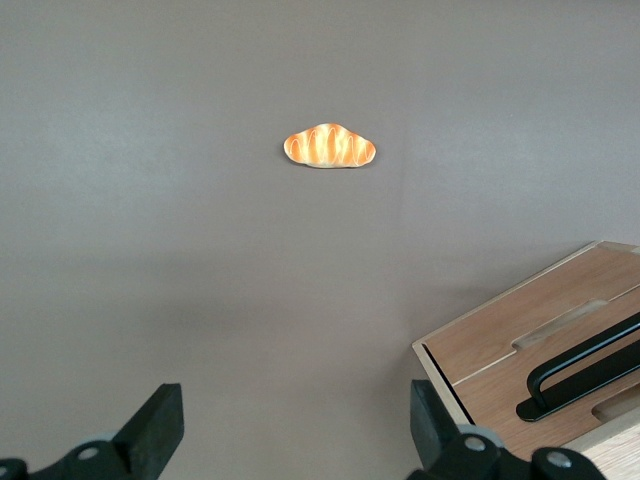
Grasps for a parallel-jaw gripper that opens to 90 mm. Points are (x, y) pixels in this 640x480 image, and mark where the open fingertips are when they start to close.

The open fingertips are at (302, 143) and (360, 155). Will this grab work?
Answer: No

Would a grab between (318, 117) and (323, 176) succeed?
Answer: Yes

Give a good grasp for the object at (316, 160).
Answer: [[329, 116], [330, 175]]

